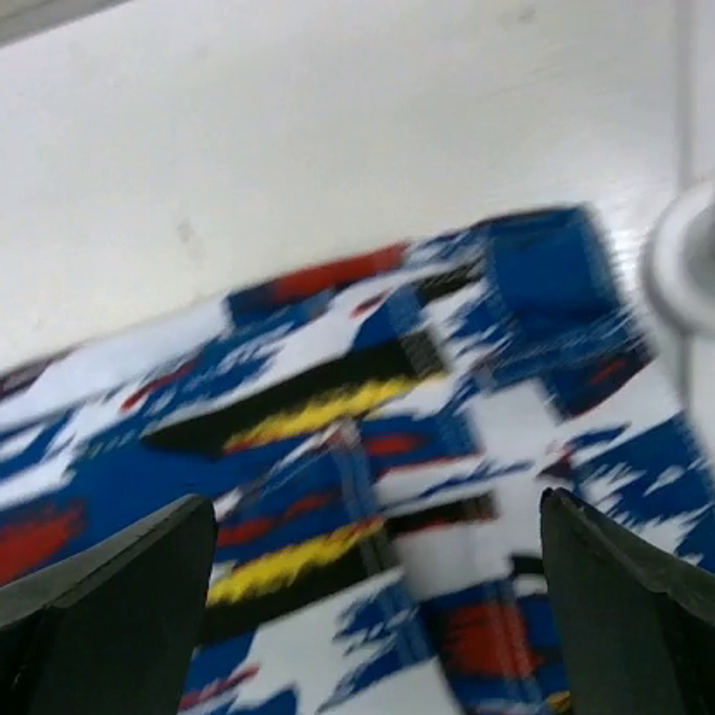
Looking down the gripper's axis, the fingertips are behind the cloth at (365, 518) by 2.2 inches.
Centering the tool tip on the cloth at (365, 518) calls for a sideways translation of 0.3 inches to the left.
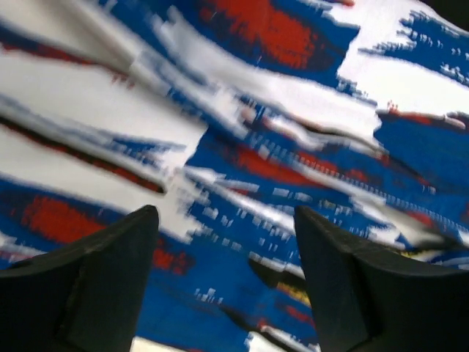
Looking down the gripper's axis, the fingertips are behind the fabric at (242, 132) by 2.5 inches.
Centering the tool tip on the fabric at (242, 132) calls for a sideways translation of 0.4 inches to the right.
